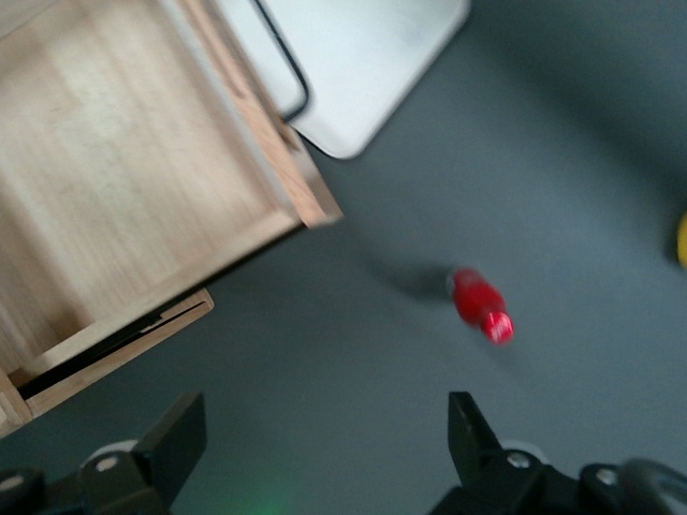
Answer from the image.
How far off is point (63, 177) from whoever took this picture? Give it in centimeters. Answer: Looks like 32.7 centimeters.
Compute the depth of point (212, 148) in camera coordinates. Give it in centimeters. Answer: Close to 31.3 centimeters.
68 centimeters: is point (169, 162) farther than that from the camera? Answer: No
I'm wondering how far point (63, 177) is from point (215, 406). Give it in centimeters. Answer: It's about 42.6 centimeters.
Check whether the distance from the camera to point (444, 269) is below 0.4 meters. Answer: No
